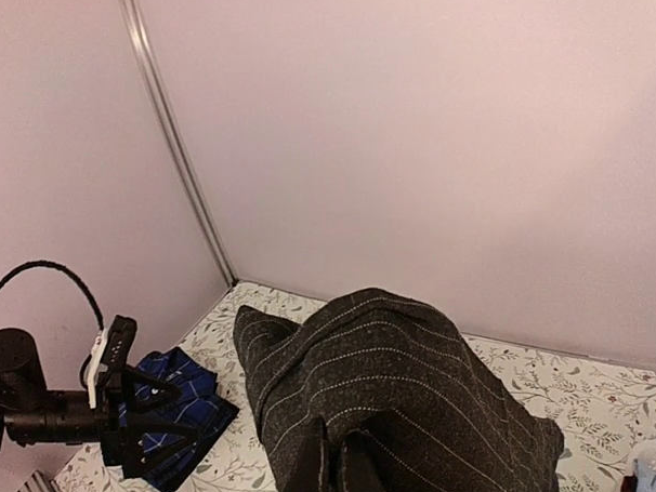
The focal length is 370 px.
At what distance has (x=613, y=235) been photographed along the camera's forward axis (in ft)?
1.417

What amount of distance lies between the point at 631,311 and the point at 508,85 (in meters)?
0.429

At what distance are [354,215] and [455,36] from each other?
14.26 inches

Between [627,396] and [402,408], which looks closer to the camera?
[402,408]

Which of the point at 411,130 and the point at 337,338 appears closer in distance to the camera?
the point at 337,338

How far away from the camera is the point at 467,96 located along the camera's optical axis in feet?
1.471

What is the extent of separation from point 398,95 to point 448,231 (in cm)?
23.5

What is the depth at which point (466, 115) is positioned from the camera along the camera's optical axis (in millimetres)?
465

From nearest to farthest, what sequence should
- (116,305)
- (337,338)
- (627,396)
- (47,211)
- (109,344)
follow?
(337,338), (109,344), (627,396), (47,211), (116,305)

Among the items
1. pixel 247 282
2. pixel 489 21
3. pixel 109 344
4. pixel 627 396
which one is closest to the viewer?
pixel 109 344

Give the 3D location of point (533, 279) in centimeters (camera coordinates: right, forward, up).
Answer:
(34.2, 54.9, -5.6)

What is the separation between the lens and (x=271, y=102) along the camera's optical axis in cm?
61.7

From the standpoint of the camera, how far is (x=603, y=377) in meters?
0.505

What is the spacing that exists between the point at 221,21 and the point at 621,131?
65.6 centimetres

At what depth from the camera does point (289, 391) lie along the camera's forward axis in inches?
4.14

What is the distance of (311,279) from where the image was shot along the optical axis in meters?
0.844

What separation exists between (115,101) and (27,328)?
49.3 cm

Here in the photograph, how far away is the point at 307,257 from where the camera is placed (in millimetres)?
805

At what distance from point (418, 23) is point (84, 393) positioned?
1.937ft

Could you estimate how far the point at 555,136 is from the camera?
0.412 meters

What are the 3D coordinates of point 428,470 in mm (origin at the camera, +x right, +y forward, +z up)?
(26, 82, -59)

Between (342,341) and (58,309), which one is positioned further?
(58,309)

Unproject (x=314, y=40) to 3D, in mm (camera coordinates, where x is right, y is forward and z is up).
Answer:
(-21, 507, 316)
